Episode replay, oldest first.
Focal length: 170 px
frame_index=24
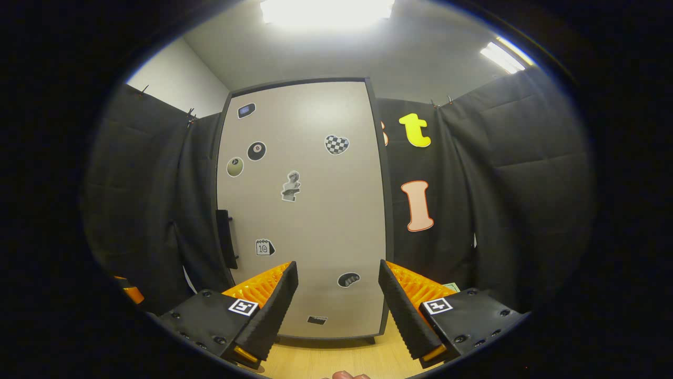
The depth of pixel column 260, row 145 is 32cm.
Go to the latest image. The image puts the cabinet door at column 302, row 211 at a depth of 31cm.
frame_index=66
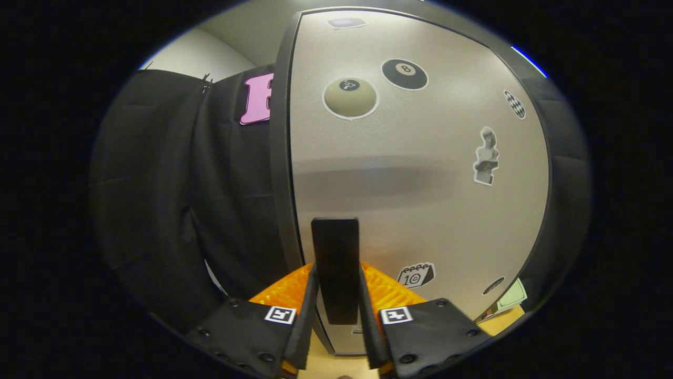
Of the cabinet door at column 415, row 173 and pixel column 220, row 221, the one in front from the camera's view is the cabinet door at column 415, row 173.
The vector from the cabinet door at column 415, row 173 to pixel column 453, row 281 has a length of 16cm.
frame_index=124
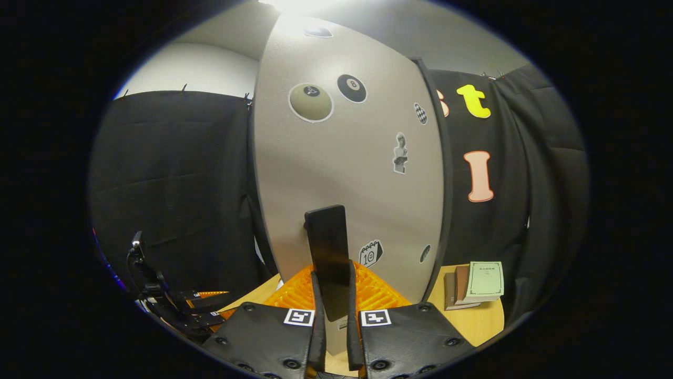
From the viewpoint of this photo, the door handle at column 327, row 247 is 11cm away.
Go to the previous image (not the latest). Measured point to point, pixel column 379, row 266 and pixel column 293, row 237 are 8cm apart.
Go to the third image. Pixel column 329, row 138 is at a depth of 13cm.
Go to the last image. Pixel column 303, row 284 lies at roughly 10cm from the camera.
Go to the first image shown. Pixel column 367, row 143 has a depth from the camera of 32cm.
